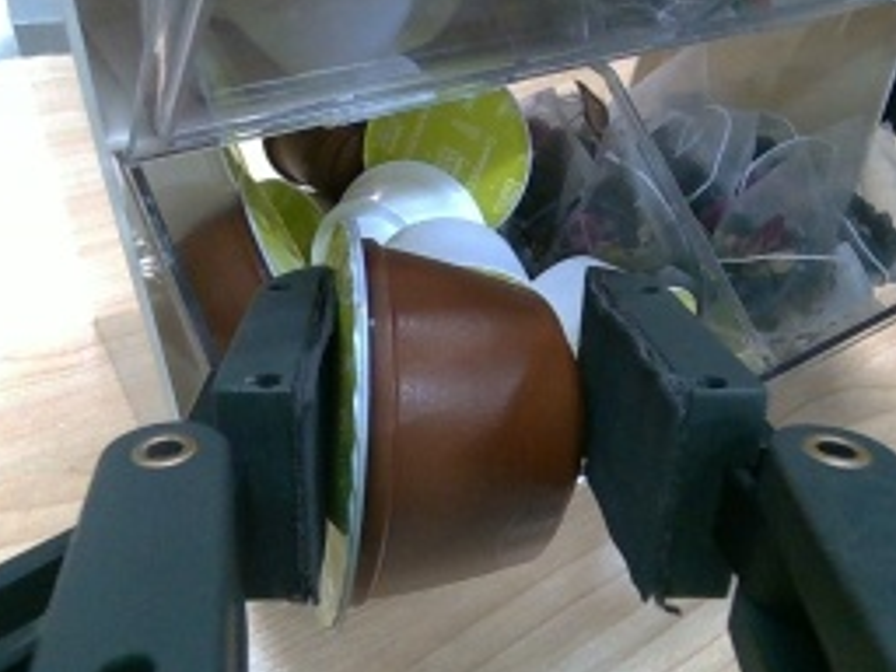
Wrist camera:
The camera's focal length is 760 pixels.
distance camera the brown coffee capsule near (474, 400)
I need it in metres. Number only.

0.092

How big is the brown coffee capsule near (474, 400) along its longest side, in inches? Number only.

1.6

